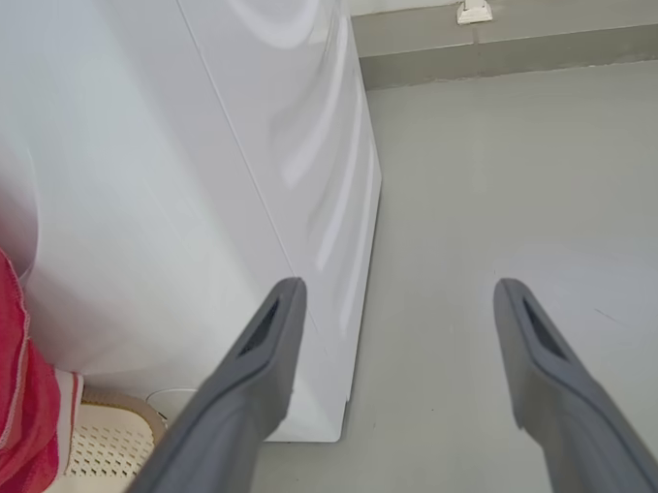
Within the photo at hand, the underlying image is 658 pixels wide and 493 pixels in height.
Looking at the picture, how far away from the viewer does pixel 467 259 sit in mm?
627

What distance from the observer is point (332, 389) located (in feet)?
1.45

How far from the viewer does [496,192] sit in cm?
71.1

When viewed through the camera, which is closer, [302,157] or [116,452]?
[302,157]

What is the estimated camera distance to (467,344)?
53.1 centimetres

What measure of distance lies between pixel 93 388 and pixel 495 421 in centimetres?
37.5

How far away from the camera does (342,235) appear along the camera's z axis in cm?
51.1

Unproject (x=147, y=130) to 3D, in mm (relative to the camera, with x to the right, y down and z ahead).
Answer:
(-83, -53, 229)

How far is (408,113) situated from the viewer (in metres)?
0.94

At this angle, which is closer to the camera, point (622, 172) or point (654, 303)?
point (654, 303)

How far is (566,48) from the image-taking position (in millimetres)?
902

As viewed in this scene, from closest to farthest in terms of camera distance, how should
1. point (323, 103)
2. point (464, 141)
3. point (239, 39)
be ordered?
1. point (239, 39)
2. point (323, 103)
3. point (464, 141)

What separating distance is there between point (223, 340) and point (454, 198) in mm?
481

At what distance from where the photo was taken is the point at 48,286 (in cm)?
33.0

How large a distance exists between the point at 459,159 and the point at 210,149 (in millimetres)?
606

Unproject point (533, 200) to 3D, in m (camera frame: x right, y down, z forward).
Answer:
(0.301, -0.069, 0.678)

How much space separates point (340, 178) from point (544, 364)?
17.75 inches

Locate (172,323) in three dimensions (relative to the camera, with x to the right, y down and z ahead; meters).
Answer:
(-0.108, 0.054, 0.342)

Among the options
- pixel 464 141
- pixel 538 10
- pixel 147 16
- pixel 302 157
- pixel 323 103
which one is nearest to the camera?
pixel 147 16

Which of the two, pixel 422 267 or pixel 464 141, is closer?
pixel 422 267

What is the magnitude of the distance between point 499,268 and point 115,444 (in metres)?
0.47

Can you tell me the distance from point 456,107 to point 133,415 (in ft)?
2.54

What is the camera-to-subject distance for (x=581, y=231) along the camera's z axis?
0.61 meters
